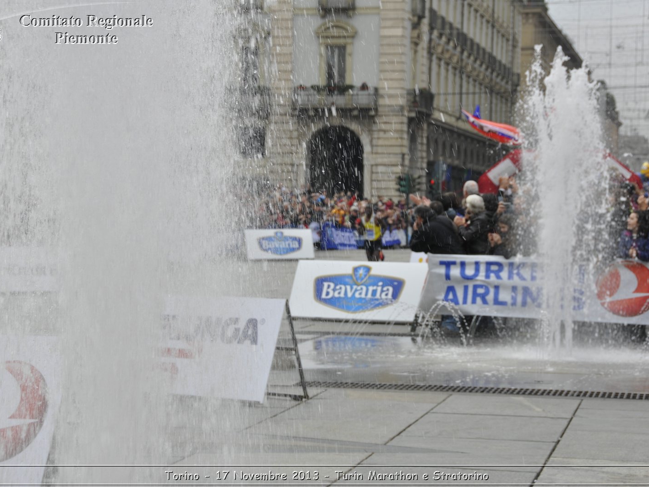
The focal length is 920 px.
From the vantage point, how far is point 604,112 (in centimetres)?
3543

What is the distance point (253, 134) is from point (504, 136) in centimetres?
769

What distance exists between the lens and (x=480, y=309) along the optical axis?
10447mm

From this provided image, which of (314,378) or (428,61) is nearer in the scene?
(314,378)

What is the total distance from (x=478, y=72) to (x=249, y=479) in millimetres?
50903

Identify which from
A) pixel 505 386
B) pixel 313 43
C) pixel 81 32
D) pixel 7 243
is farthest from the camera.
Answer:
pixel 313 43

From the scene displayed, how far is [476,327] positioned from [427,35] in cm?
3625

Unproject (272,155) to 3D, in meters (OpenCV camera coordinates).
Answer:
(-2.21, -3.74, 39.38)

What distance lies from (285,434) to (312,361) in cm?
314

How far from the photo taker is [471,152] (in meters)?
54.1

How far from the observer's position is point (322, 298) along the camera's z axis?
39.2 feet

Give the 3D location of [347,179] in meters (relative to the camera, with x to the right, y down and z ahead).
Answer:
(1.21, -3.33, 47.84)

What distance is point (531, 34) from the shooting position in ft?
156

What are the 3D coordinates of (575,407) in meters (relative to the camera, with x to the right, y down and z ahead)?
(1.82, 1.19, 6.71)

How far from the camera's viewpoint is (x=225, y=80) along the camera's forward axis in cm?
575

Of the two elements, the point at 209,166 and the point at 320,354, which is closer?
the point at 209,166

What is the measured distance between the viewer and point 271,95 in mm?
36538

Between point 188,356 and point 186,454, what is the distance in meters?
0.97

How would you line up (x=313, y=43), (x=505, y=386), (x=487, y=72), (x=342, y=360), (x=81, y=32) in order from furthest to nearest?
(x=487, y=72), (x=313, y=43), (x=342, y=360), (x=505, y=386), (x=81, y=32)

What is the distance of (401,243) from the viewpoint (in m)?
33.1

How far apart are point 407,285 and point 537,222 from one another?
200 cm

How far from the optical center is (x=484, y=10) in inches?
2003

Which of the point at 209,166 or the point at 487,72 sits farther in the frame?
the point at 487,72
